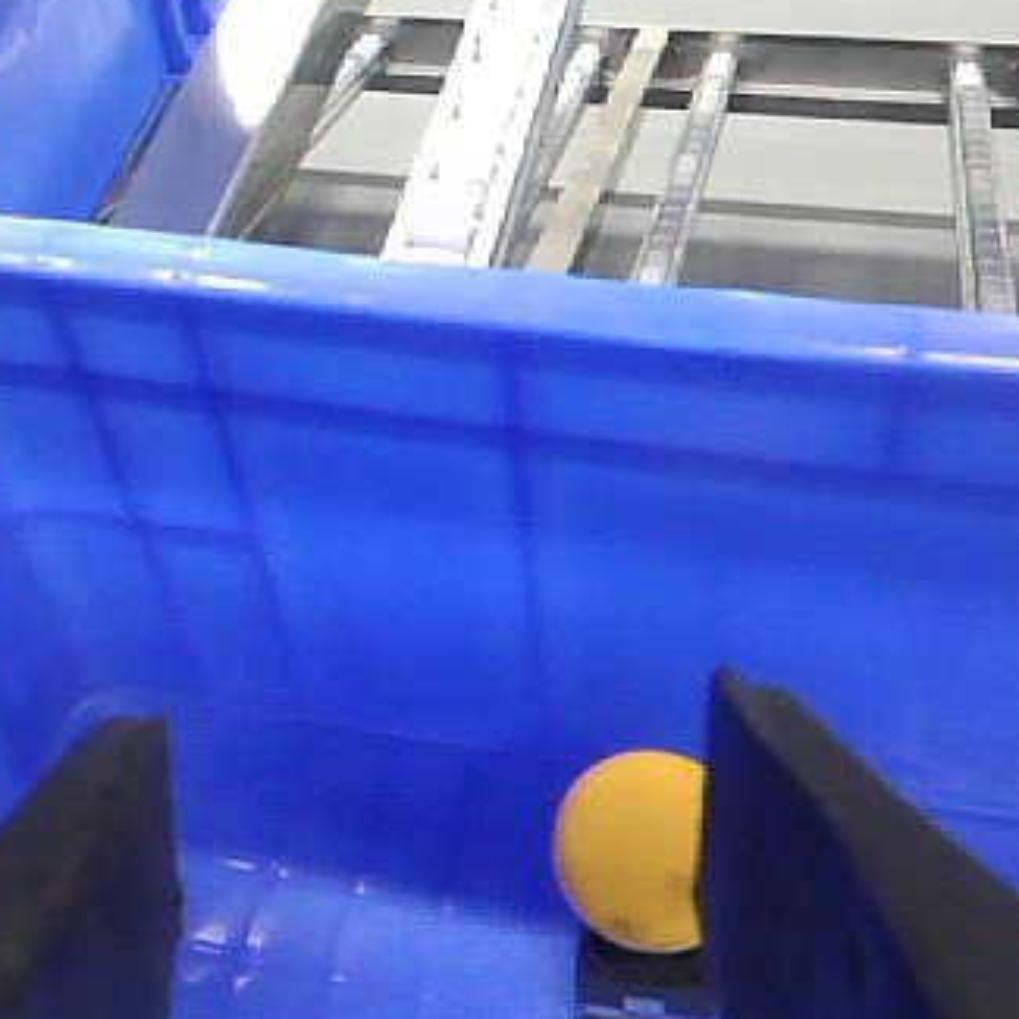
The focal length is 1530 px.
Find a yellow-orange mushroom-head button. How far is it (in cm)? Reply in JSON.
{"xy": [625, 829], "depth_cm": 28.8}
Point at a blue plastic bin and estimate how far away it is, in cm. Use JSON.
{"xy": [424, 540], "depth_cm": 32.3}
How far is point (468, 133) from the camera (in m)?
0.555
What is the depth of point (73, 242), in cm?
29.5
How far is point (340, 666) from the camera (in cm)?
37.0
